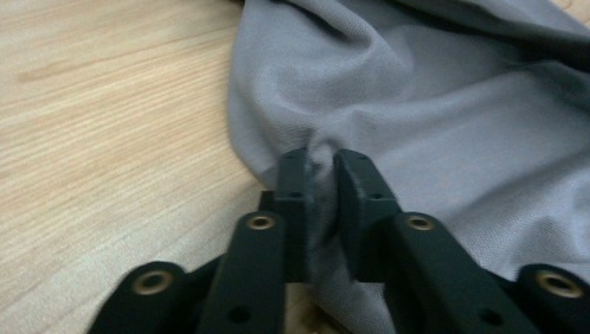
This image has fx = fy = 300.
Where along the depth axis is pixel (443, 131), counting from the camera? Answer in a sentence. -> Pixel (443, 131) sits about 13.0 centimeters away.
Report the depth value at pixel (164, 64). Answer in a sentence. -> The depth is 14.2 centimeters.
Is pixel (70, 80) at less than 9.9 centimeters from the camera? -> No.
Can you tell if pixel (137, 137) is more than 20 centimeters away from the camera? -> No.
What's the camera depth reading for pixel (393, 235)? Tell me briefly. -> Maybe 7.2 centimeters.
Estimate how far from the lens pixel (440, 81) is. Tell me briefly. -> Roughly 15.3 centimeters.
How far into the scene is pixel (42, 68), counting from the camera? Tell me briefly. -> Roughly 13.5 centimeters.
